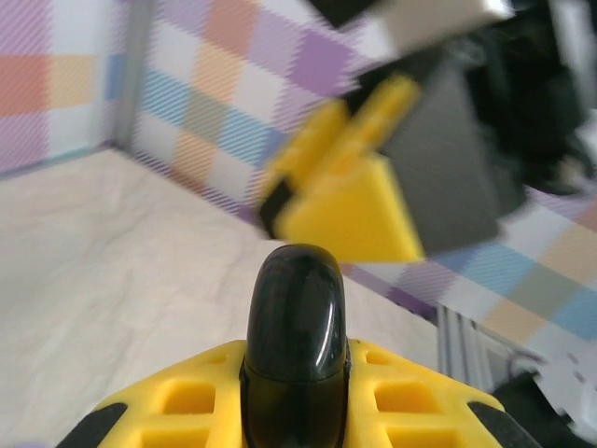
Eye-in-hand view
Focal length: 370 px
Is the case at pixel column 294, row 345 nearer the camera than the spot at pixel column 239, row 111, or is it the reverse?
the case at pixel column 294, row 345
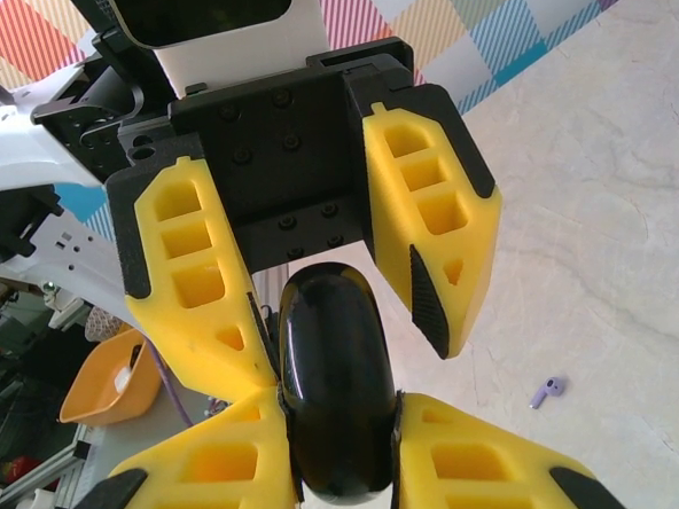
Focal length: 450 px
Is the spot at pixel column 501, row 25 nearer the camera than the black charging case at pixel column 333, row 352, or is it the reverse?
the black charging case at pixel column 333, row 352
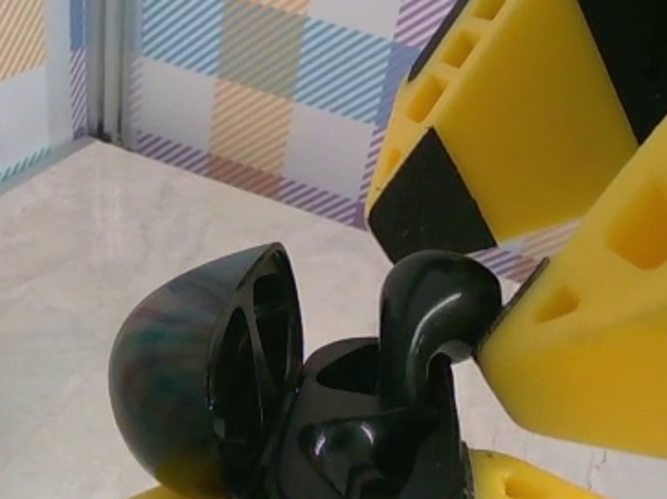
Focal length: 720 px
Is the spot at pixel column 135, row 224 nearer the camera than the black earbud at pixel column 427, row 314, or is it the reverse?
the black earbud at pixel column 427, row 314
